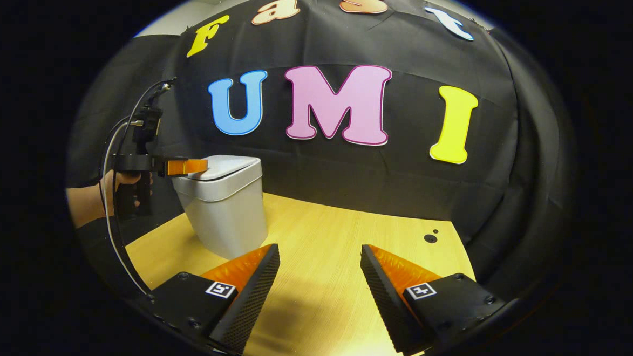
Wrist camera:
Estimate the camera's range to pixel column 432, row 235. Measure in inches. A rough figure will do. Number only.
21
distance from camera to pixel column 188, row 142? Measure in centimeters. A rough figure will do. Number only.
73
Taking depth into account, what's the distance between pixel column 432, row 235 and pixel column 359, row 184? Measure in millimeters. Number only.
401
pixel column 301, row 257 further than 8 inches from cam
yes
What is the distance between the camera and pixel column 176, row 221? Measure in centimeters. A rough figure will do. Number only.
56
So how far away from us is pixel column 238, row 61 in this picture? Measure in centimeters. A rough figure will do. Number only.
52
